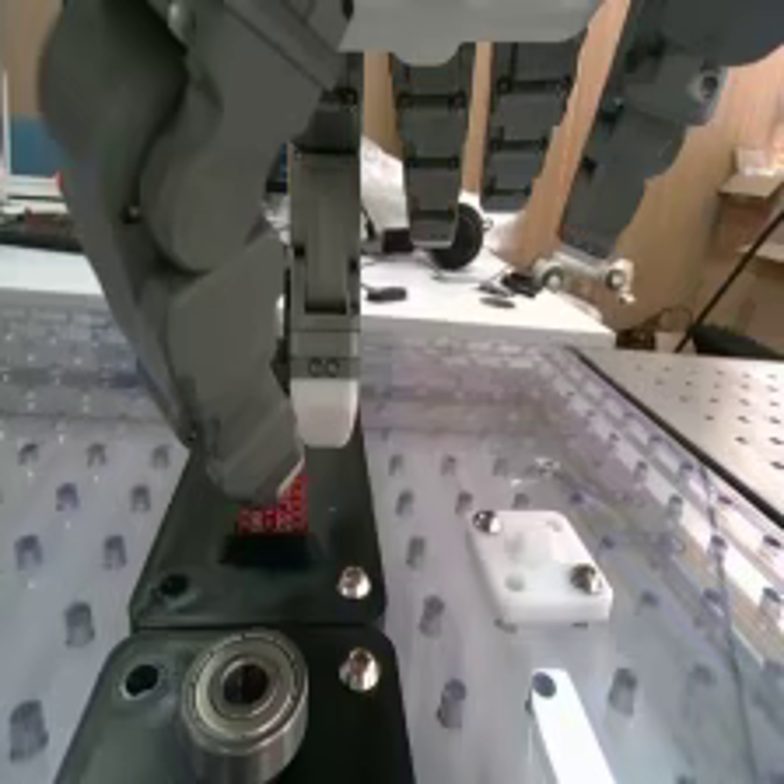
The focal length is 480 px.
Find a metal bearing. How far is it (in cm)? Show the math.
Position in the image: (243, 708)
Edge pixels: (183, 707), (306, 707)
Apparent size = 306 − 183 = 123 px
True size ≈ 2.2 cm
Distance = focal length × true size ÷ apparent size = 480 × 2.2 ÷ 123 = 8.6 cm
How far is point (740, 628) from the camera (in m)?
0.155
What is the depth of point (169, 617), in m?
0.123
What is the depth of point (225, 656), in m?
0.096
